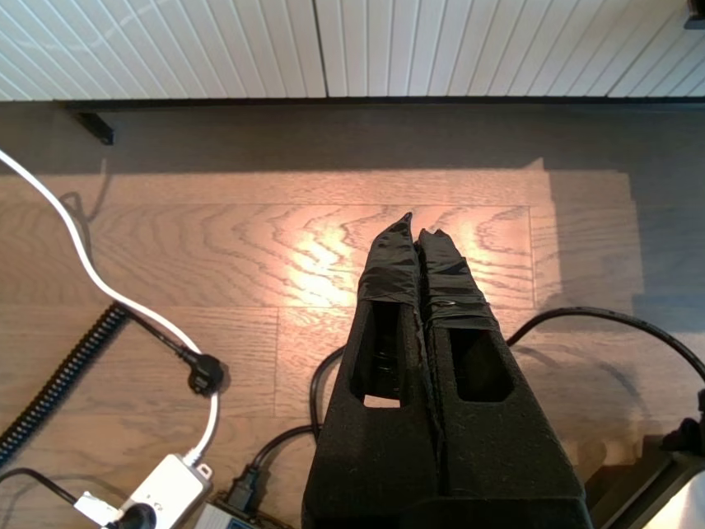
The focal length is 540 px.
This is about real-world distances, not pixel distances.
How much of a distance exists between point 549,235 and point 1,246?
0.688m

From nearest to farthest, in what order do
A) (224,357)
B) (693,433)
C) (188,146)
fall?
1. (693,433)
2. (224,357)
3. (188,146)

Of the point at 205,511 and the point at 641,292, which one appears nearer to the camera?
the point at 205,511

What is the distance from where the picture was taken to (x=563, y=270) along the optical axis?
0.663m

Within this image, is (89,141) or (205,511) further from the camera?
(89,141)

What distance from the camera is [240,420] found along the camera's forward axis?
0.628 metres

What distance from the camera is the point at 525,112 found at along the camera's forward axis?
2.321 feet

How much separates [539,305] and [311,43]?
15.73 inches

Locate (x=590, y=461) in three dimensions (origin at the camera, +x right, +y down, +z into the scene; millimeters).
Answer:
(276, 227, 613)

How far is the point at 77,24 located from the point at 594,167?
59.9cm

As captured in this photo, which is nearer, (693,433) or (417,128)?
(693,433)

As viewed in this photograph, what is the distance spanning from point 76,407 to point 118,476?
0.315 feet

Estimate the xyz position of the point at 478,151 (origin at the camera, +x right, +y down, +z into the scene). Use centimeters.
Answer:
(16.3, -14.7, 69.8)

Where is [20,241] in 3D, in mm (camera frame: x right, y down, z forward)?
(-416, -28, 676)

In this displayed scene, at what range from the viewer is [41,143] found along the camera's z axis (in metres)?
0.703

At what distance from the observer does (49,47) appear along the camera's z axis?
1.641ft

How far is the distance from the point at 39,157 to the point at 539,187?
64.5cm

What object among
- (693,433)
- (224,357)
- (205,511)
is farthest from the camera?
(224,357)

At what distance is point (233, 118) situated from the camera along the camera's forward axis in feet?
2.329

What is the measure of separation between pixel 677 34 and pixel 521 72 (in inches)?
5.41

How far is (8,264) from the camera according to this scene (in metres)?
0.672

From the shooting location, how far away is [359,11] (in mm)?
452

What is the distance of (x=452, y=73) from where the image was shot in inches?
21.34
